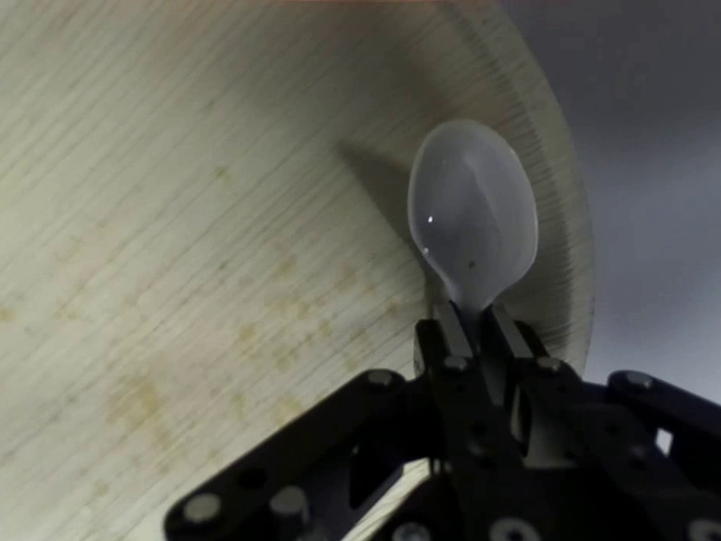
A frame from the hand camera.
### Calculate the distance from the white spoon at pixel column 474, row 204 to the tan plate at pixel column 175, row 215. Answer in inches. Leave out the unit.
3.9

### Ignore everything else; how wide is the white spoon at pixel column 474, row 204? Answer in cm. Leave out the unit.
4.0

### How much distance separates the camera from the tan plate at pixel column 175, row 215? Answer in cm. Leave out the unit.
17.6

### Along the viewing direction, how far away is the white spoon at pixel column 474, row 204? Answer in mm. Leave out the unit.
164

